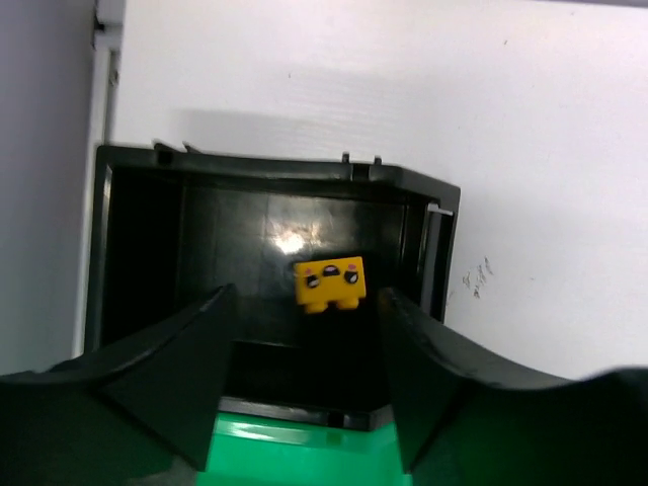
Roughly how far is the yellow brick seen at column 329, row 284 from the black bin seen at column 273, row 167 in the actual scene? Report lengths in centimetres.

8.1 centimetres

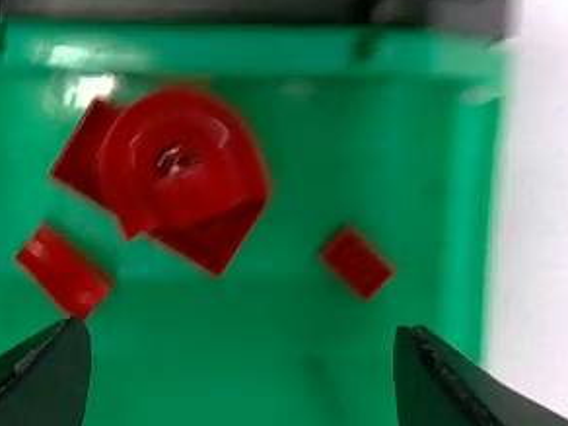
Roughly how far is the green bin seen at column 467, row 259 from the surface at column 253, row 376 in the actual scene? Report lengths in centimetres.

8.1 centimetres

